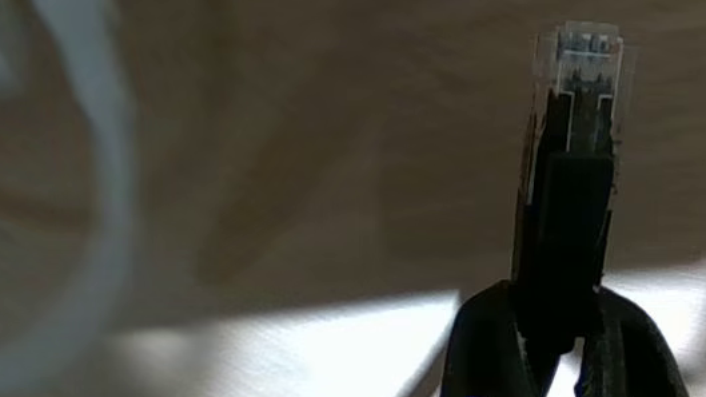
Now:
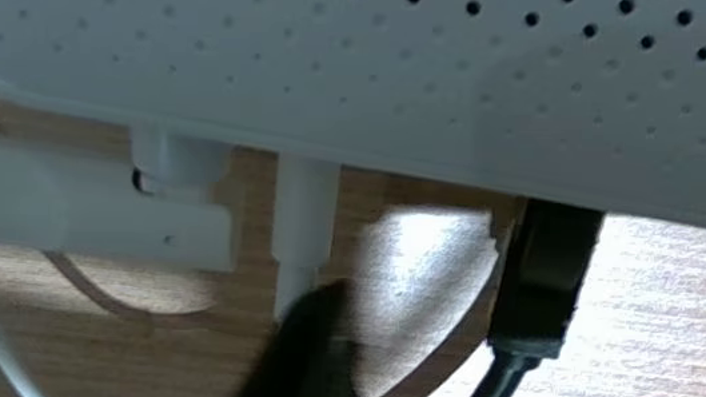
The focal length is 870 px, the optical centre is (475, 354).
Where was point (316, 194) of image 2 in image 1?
out of view
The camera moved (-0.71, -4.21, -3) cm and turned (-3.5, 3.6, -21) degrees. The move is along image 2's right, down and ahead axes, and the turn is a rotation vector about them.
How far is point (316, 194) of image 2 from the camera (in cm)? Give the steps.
Match in image 1: out of view, so can't triangulate
Depth by eye ≈ 11.2 cm
